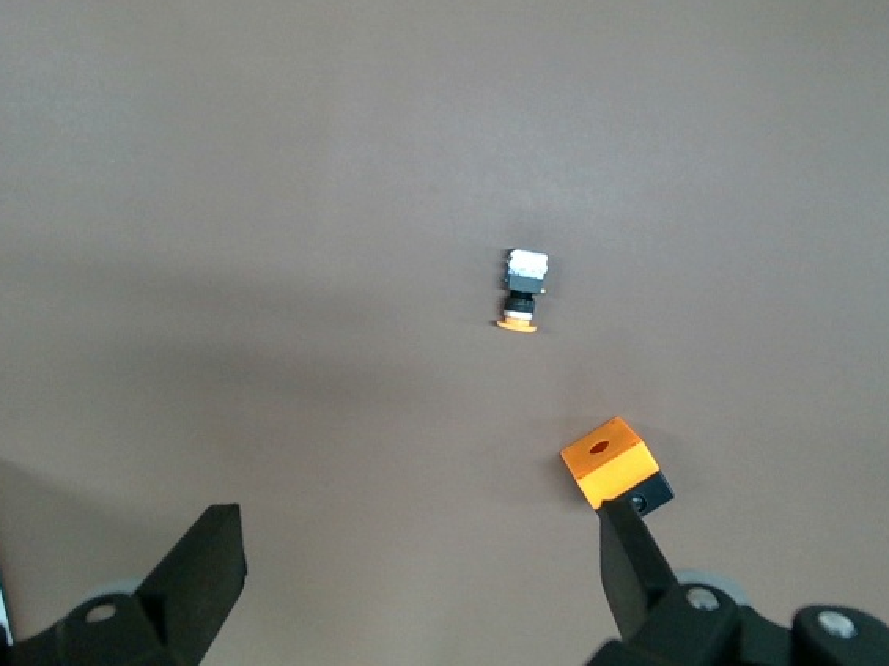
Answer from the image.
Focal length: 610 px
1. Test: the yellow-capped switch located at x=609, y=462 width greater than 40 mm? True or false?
true
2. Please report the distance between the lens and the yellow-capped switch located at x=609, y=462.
Maybe 557 mm.
